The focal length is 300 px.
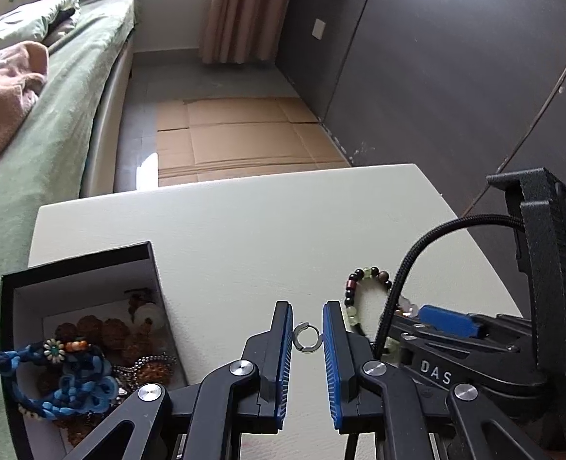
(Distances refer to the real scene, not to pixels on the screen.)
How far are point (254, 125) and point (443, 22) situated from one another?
2.647ft

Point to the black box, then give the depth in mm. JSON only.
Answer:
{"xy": [74, 279], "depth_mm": 147}

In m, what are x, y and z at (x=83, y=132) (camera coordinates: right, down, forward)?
(-0.341, -0.164, 0.405)

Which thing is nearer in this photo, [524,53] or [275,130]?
[524,53]

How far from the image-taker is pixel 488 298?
248 mm

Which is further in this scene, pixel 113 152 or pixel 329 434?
pixel 113 152

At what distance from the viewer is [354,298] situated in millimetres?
230

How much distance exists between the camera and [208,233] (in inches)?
9.54

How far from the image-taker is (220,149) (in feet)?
3.349

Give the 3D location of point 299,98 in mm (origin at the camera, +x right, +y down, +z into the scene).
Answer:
(73, -653, 1385)

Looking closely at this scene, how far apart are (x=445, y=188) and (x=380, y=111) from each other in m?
0.352

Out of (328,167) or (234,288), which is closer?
(234,288)

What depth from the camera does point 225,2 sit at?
111.9 centimetres

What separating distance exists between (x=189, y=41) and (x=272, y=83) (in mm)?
550

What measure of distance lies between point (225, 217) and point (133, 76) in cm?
149.9

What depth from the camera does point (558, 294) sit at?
0.246 feet

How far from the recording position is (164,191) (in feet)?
0.854

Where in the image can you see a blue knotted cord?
(65, 382)

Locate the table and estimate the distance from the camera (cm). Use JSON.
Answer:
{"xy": [254, 225], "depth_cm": 25.6}

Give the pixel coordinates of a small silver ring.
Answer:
[307,337]

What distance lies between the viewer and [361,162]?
3.401 feet
